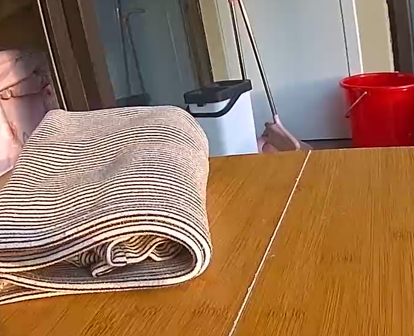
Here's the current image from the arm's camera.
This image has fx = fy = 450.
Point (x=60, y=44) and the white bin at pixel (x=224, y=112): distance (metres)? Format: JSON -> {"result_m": 0.62}
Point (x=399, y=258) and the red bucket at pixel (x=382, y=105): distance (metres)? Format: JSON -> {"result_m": 1.49}
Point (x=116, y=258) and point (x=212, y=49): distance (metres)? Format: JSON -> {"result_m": 1.94}
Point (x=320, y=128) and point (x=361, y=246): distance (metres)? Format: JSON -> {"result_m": 1.85}
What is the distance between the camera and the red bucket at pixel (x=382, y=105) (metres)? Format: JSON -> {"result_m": 1.60}
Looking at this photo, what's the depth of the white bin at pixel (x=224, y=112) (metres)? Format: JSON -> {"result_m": 1.60}
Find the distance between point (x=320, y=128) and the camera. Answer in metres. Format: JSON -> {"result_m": 2.05}
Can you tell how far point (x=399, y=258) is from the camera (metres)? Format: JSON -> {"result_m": 0.24}
